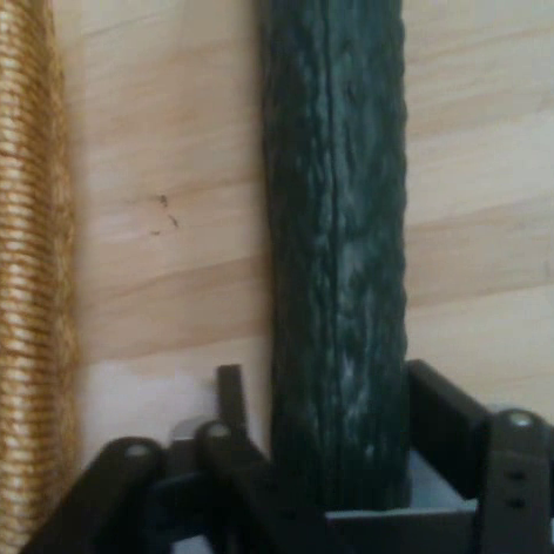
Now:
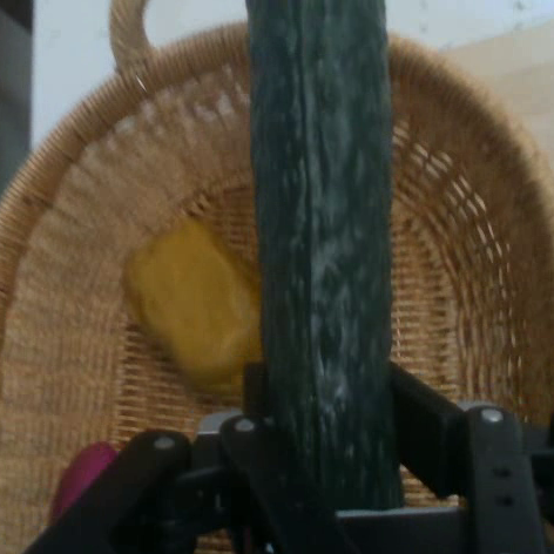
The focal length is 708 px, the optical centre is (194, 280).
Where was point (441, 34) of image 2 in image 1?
out of view
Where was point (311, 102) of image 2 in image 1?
moved
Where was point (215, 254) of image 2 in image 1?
out of view
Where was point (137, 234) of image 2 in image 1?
out of view
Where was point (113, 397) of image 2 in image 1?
out of view
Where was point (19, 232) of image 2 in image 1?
out of view
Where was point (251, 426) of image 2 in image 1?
on the gripper
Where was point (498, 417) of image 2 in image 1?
on the gripper
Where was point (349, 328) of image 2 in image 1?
moved
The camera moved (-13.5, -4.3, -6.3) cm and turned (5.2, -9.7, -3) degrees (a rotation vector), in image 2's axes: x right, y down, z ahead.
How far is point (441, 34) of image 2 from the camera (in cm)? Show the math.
Match in image 1: out of view, so can't triangulate
Estimated depth ≈ 35.7 cm
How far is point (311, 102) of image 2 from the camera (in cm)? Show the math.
Match in image 1: it moved, so can't triangulate
Estimated depth ≈ 14.8 cm
